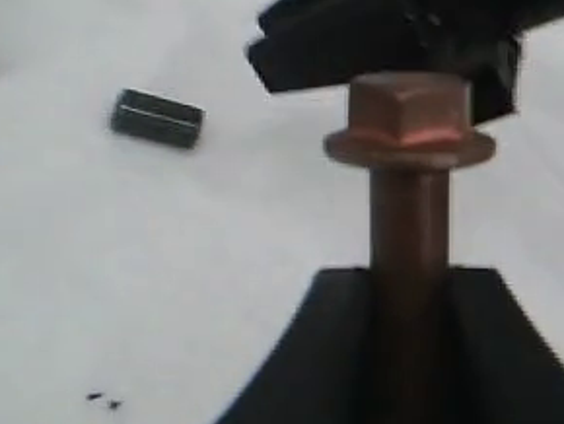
Q: What's the z-distance of the spot at x=463, y=191 from the camera? Use centimeters. Return JSON.
A: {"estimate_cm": 46.3}
Q: What's the depth to the spot at x=489, y=405? Use centimeters. Return JSON.
A: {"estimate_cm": 8.6}
Q: What's the depth of the spot at x=541, y=201 in this frame? Use centimeters. Return JSON.
A: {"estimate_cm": 48.6}
